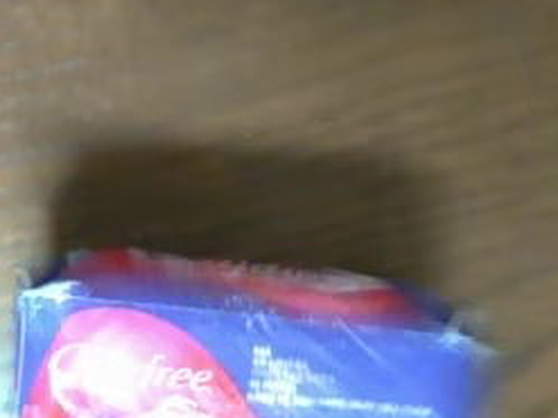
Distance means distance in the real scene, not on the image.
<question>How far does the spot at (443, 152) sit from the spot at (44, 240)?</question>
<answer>about 13.4 centimeters</answer>
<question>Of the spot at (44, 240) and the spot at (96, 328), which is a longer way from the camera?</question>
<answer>the spot at (44, 240)</answer>
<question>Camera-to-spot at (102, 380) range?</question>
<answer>about 15.2 centimeters</answer>
